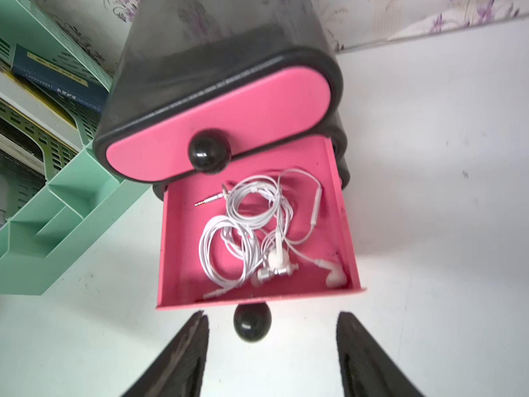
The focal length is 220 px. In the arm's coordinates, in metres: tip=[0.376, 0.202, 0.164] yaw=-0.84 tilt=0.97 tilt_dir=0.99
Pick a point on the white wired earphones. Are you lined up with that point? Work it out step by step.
White wired earphones: at (251, 233)
Where the gripper would land if lowered vertically: (322, 320)
Gap right in the image ≈ -0.042 m
Gap up in the image ≈ 0.062 m
Image right, in the arm's axes = (cos(yaw), sin(yaw)) = (cos(-0.84), sin(-0.84)) = (0.667, -0.745)
Image up, in the arm's axes = (-sin(yaw), cos(yaw)) = (0.745, 0.667)
Move = gap right · image right + gap up · image up = -0.042 · (0.667, -0.745) + 0.062 · (0.745, 0.667) = (0.018, 0.073) m
New position = tip + move = (0.376, 0.202) + (0.018, 0.073) = (0.394, 0.275) m
Length of the move = √(0.018² + 0.073²) = 0.075 m
Lined up (within 0.02 m)? 0.075 ≥ 0.02, so no
